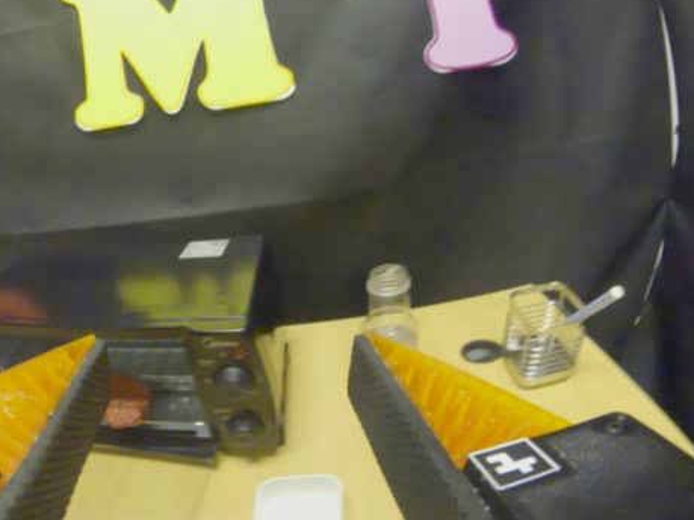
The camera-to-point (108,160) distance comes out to six hundred eighty-three millimetres.
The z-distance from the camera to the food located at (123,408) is four hundred sixty-three millimetres.
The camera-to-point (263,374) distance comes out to three hundred ninety-four millimetres.
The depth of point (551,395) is four hundred ninety-six millimetres.
